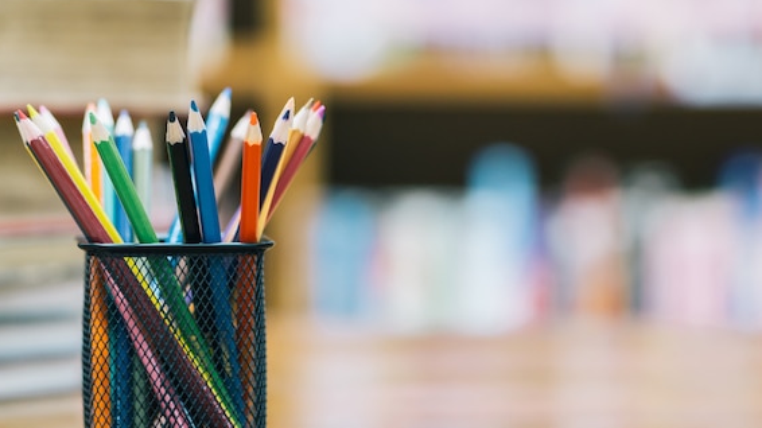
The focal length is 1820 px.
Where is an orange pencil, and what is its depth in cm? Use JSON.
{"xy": [251, 182], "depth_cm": 70.8}
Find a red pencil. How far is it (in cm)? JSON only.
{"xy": [61, 179], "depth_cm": 70.0}
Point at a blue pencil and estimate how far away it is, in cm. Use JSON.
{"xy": [213, 265], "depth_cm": 71.8}
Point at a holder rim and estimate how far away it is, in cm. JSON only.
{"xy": [172, 248], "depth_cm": 70.5}
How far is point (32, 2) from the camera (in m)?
0.94
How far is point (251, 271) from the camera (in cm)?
73.0
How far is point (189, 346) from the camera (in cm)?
70.9
